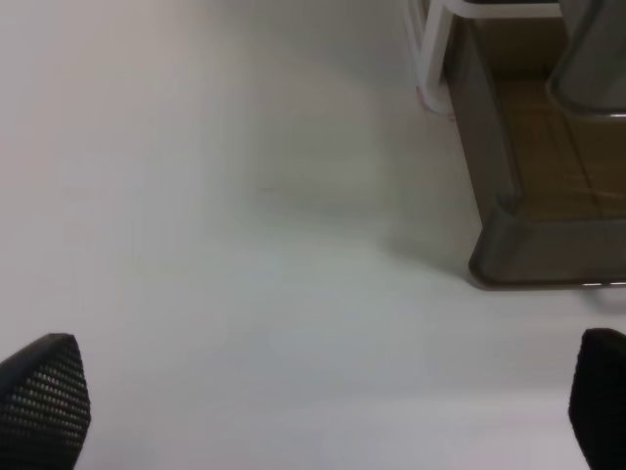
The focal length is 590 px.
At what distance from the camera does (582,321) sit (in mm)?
411

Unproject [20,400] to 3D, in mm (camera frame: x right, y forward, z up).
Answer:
(-47, 97, -27)

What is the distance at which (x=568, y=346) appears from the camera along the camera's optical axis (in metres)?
0.397

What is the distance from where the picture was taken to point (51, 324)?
1.245 ft

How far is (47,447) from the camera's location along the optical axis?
0.105 metres

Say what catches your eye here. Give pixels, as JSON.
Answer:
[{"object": "table", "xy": [197, 196]}]

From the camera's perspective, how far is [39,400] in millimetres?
102

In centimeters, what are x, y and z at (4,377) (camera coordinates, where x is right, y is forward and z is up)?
(-5.0, 9.7, -2.3)

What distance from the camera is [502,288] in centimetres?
41.4

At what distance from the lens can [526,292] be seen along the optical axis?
0.418m

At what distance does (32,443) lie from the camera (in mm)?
101
